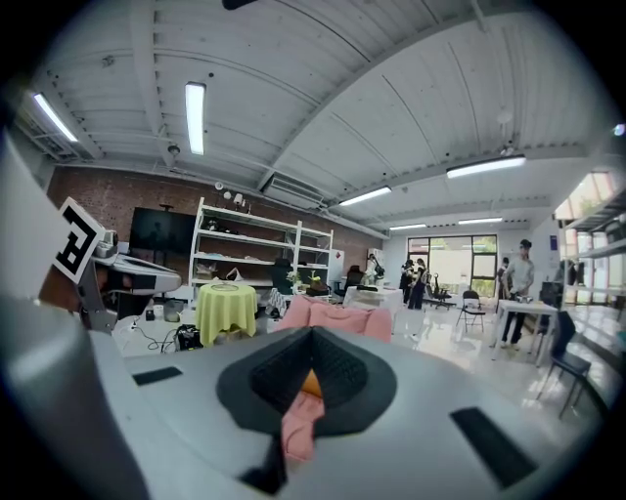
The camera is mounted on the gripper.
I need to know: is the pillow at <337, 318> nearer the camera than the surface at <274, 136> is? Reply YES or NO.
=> YES
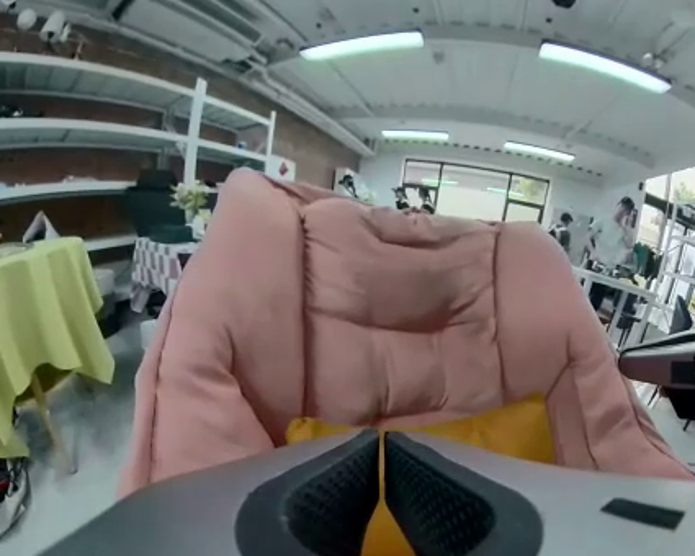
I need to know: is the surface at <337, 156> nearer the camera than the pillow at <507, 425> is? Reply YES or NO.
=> NO
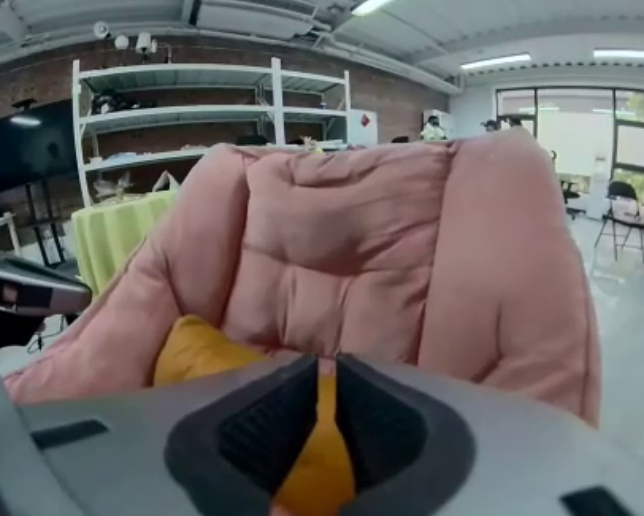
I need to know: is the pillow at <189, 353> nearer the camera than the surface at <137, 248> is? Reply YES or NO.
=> YES
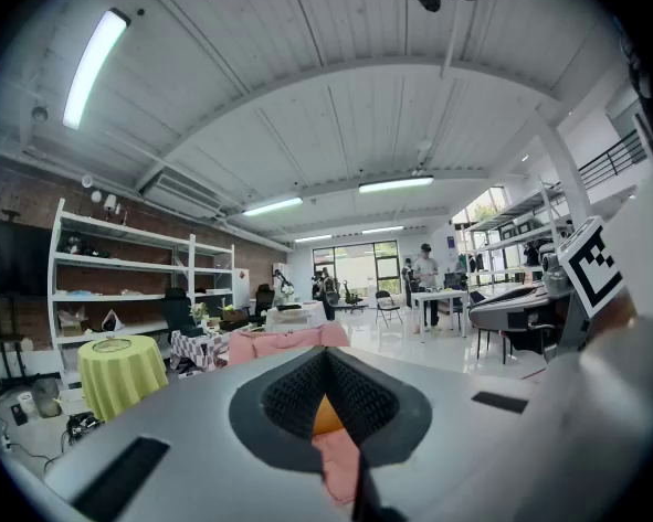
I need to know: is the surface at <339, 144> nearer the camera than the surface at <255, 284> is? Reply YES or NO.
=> YES
